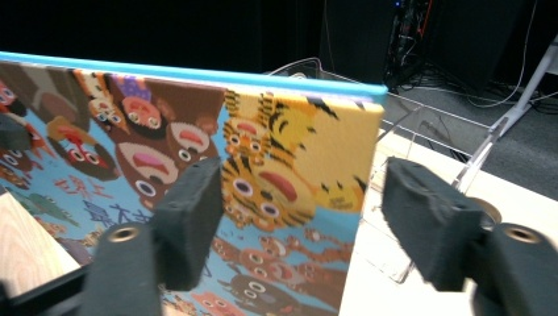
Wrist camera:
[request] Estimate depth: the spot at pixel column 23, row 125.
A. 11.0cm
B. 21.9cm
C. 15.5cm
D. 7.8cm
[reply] C
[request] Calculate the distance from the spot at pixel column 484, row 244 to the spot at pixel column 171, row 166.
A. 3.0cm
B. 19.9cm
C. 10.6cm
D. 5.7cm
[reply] C
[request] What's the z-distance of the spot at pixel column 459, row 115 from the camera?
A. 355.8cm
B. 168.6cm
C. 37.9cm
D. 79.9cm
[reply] B
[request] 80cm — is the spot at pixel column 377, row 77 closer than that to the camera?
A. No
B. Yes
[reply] A
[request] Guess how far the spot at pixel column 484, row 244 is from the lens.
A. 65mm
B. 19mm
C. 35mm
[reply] A
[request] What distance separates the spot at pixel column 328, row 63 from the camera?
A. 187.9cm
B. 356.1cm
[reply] A
